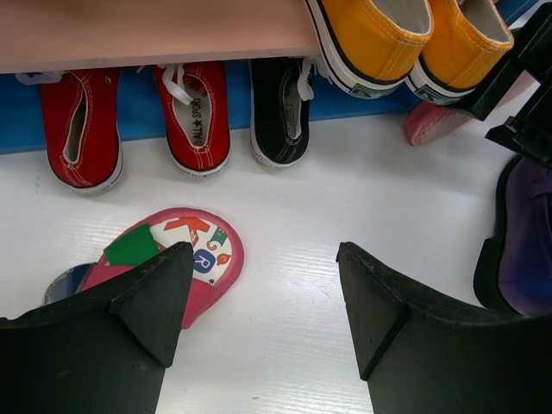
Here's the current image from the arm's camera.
Operator: Which side of the frame, left or right, would you cut away to lose the dark purple loafer while keeping the pink flip-flop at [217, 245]?
a. left
b. right
Robot: b. right
Operator: With a barrier placed midway between the dark purple loafer and the pink flip-flop, which side of it in the image, right or left, would the arm reach to grab the pink flip-flop?
a. left
b. right
Robot: a. left
